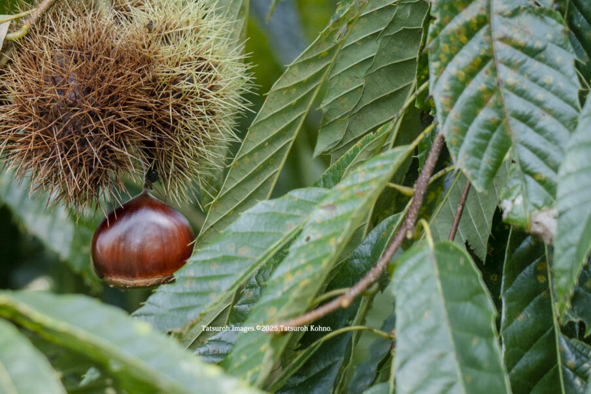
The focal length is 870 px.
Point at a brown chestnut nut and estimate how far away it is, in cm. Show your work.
Position in the image: (140, 243)
Edges: (93, 265), (187, 221)
Size in the image = √((187 - 93)² + (265 - 221)²) = 104 px
Physical size ≈ 3.5 cm
Depth = focal length × physical size / size in the image = 870 × 3.5 / 104 = 29.3 cm
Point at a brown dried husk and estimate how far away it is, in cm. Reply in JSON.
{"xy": [118, 93], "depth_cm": 27.6}
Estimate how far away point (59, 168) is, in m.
0.279
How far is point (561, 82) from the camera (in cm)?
23.5
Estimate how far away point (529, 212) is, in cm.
22.3
